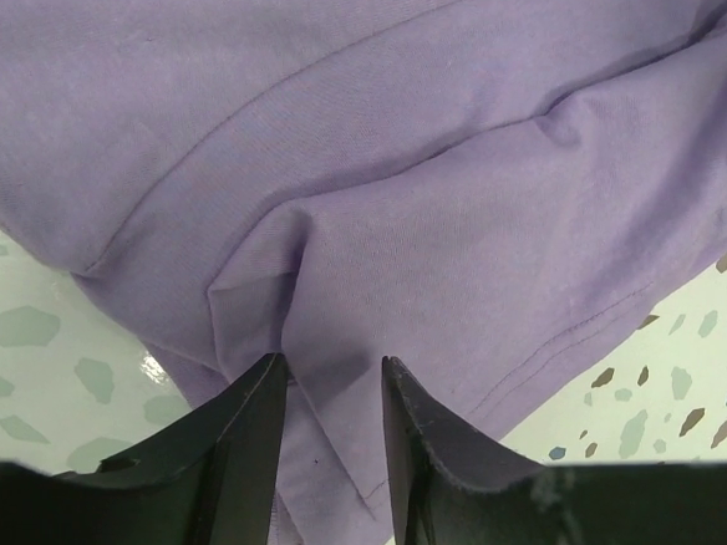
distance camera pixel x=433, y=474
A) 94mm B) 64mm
B
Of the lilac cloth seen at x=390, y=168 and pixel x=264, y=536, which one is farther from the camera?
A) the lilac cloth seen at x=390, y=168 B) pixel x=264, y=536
A
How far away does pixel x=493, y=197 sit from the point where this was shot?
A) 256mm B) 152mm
B
